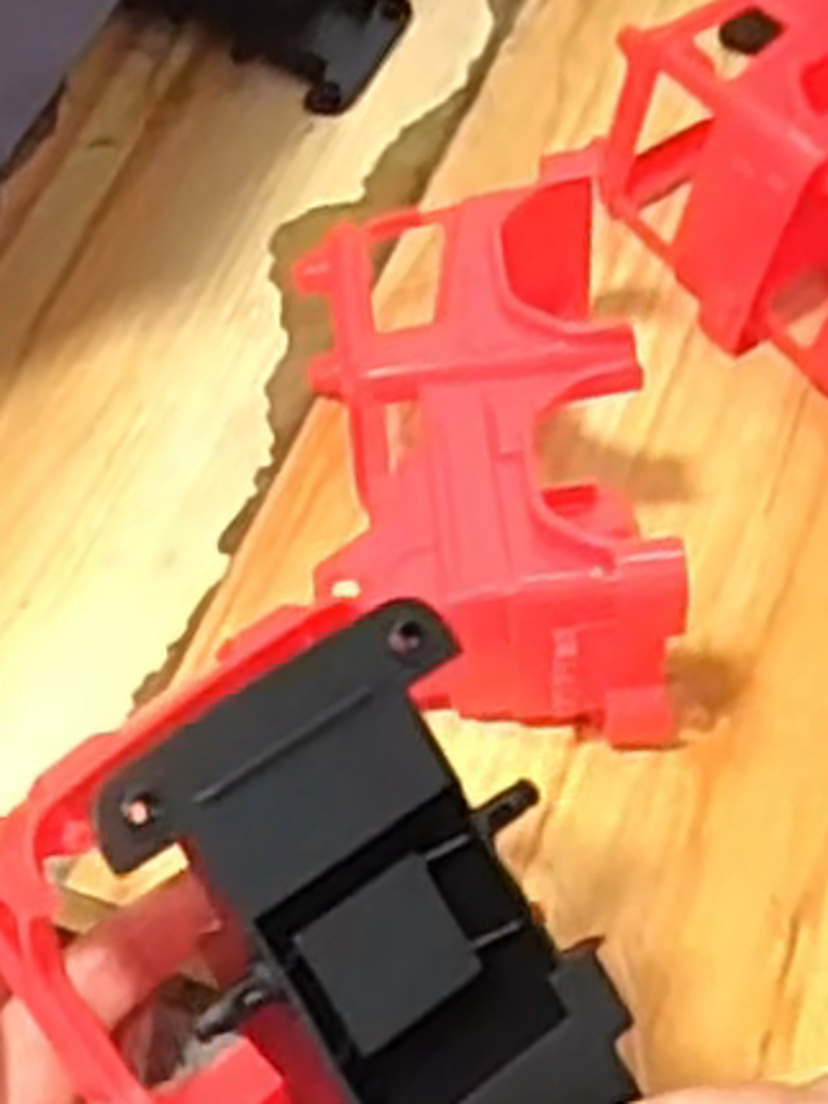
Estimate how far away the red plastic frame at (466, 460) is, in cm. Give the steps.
Edge pixels: (500, 190), (625, 749)
Actual span: about 15.6 cm
Apparent span = sqrt((625 - 500)^2 + (749 - 190)^2) = 573 px
Focal length: about 1760 px
Depth = focal length * actual span / apparent span = 1760 * 15.6 / 573 = 47.9 cm
